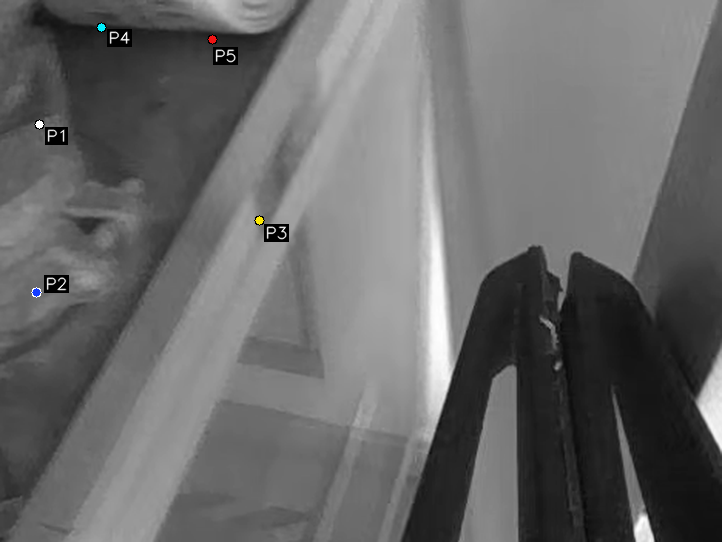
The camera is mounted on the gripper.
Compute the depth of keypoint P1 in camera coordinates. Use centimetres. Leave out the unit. 37.8
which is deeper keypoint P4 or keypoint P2 keypoint P4
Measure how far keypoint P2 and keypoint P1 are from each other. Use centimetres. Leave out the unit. 7.3
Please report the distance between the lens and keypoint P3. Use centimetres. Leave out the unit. 47.6
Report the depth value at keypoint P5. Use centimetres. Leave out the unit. 54.2
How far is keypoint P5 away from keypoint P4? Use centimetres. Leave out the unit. 5.5
